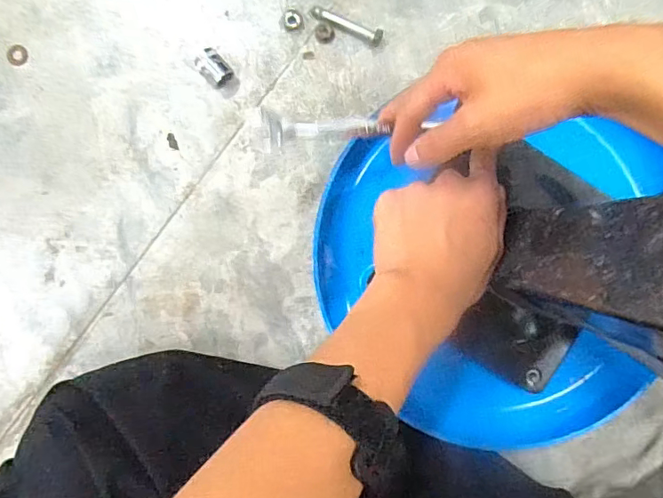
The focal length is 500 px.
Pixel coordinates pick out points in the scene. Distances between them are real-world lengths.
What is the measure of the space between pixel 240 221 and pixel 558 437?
0.303 m

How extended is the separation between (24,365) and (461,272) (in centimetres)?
35.7

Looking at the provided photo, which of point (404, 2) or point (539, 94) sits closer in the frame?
point (539, 94)

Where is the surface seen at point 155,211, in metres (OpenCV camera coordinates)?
(-0.144, -0.031, 0.411)

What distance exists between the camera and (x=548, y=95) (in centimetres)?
24.4

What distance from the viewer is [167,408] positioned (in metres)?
0.335

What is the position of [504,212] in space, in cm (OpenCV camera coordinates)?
(11.8, -2.5, 34.4)

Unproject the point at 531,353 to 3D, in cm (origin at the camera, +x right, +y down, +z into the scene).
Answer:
(15.7, 8.2, 39.5)

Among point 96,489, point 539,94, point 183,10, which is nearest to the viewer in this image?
point 539,94

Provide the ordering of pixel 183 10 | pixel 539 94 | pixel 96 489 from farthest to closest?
pixel 183 10, pixel 96 489, pixel 539 94

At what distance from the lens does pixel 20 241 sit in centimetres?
40.9

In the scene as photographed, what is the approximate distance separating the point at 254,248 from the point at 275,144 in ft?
0.283

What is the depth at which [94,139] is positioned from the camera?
408 mm

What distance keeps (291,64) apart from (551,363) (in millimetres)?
315

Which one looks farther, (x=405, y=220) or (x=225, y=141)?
(x=225, y=141)

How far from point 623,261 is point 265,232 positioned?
267 mm

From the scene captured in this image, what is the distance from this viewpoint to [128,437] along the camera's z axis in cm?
30.4

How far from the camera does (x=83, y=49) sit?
1.335ft

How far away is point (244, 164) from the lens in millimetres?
411

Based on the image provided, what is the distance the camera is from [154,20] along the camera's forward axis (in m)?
0.407

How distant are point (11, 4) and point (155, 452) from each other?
36.6cm

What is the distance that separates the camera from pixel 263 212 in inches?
16.25
